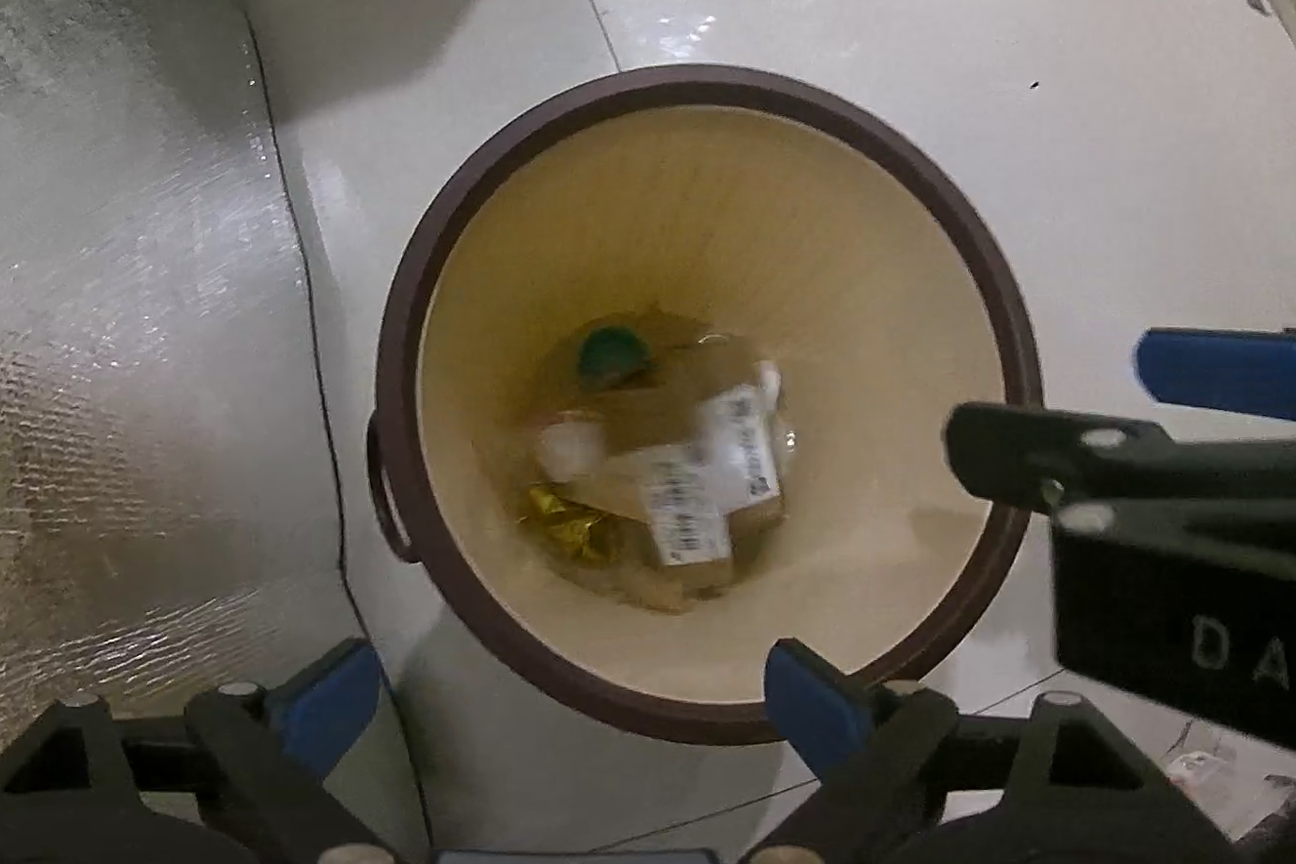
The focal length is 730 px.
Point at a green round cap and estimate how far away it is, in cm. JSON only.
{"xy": [611, 354], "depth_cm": 47.6}
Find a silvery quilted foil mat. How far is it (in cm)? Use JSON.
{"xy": [8, 257], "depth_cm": 16.0}
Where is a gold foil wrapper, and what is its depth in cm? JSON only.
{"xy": [562, 530], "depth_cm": 46.5}
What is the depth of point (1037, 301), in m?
0.50
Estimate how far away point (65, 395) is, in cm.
18.6
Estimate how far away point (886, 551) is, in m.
0.31
